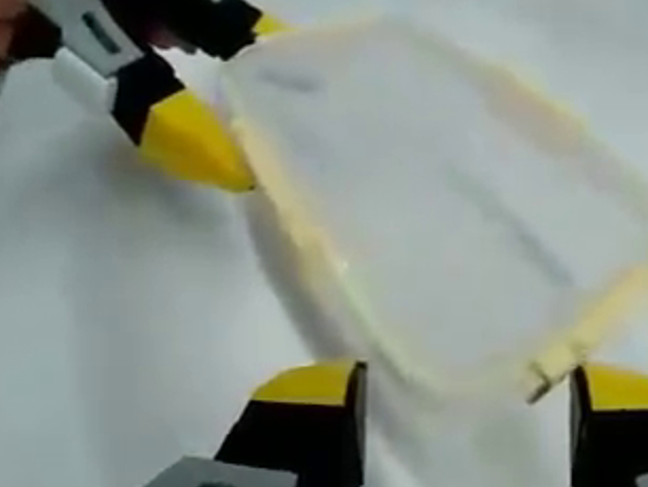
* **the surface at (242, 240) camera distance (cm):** 21.0
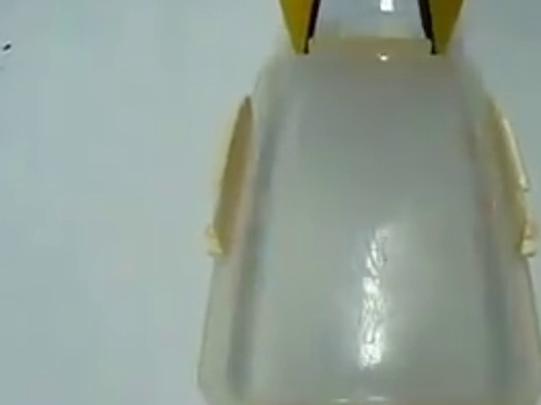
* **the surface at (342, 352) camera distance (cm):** 14.2
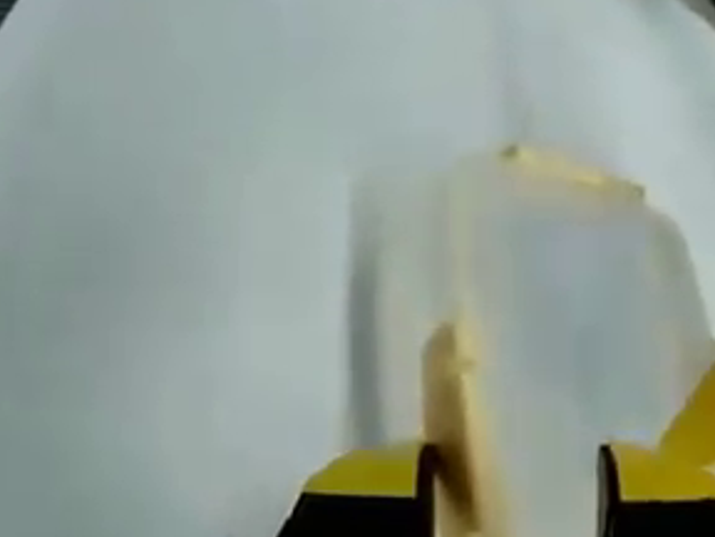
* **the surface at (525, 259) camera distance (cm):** 23.5
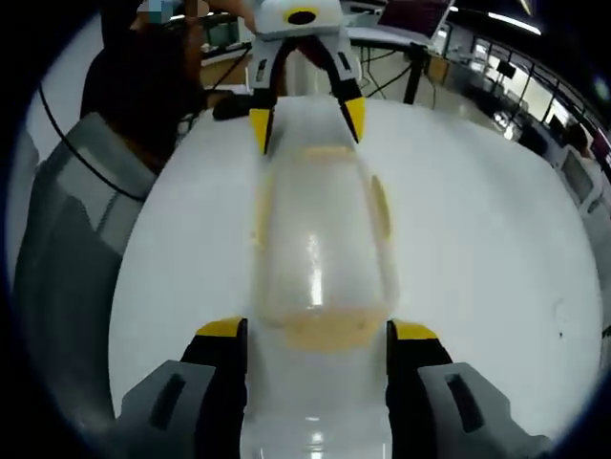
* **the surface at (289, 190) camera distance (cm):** 19.8
